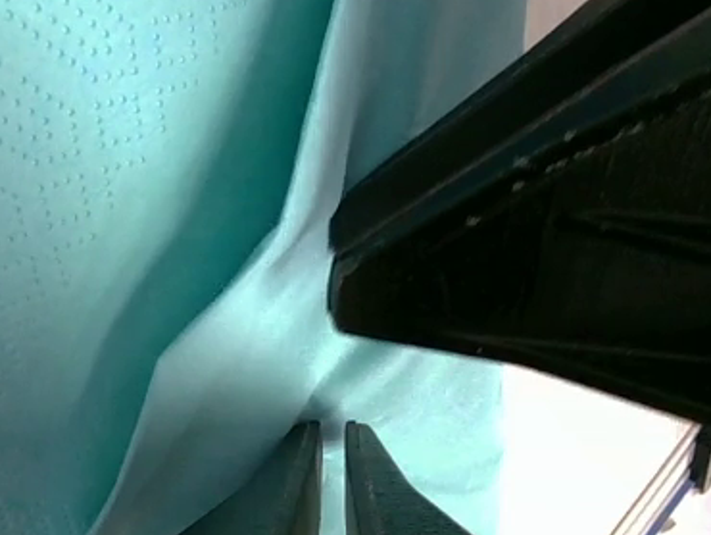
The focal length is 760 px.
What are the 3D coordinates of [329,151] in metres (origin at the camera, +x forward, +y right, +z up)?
(0.125, -0.005, 0.018)

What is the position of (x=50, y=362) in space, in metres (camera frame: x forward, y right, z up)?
(0.103, -0.043, -0.013)

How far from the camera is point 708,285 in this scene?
0.10m

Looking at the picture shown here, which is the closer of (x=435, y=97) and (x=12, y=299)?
(x=12, y=299)

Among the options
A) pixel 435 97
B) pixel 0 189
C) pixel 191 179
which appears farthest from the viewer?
pixel 435 97

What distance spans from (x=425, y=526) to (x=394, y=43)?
3.09 inches

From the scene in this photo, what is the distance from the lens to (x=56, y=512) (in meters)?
0.11

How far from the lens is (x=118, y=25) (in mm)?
95

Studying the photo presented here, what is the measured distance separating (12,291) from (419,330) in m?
0.06

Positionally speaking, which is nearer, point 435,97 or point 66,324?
point 66,324

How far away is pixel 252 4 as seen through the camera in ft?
0.36

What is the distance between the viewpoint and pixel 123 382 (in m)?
0.12

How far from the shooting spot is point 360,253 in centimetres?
10.9

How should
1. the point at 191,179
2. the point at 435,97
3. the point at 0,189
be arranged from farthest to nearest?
1. the point at 435,97
2. the point at 191,179
3. the point at 0,189

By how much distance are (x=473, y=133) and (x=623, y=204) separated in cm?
2.4

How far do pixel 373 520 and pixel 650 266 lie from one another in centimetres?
4.7

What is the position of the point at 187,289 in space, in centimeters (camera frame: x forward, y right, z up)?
(11.8, -2.7, -0.4)

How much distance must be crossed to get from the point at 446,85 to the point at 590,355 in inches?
2.41

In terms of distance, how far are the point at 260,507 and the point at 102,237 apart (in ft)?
0.14

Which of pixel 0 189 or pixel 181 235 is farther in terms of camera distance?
pixel 181 235

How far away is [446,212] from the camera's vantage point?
10.0 centimetres

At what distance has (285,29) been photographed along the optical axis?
114mm

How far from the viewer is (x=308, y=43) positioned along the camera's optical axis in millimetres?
119
